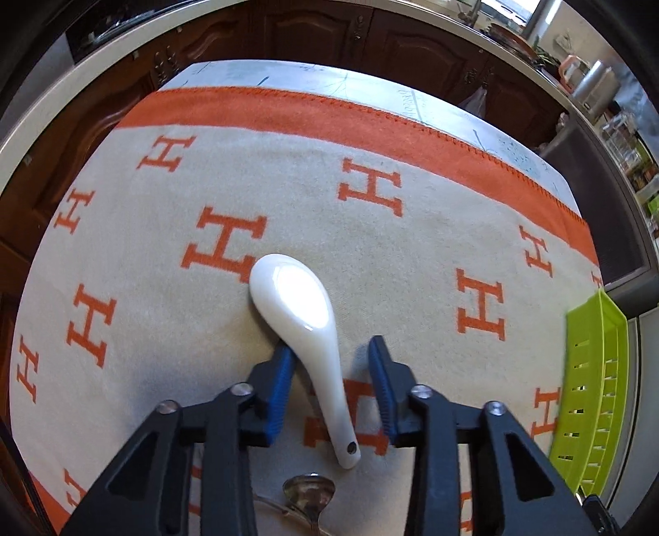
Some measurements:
From the lens, the point at (x=349, y=421) is about 4.3 inches away.
From the lens, the point at (x=375, y=360) is about 4.2 inches away.
From the lens, the point at (x=228, y=114) is about 7.3 inches away.
